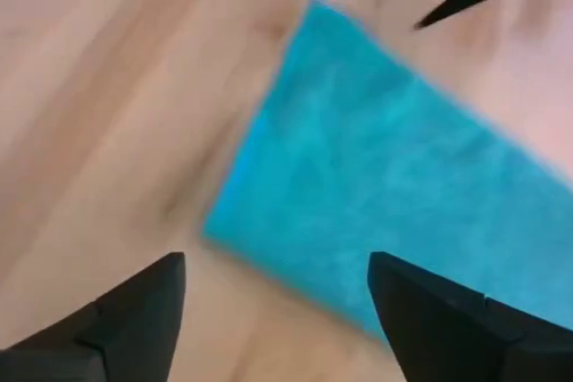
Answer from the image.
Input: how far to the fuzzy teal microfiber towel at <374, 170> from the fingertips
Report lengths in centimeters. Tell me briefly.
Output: The distance separating the fuzzy teal microfiber towel at <374, 170> from the fingertips is 10.1 centimeters.
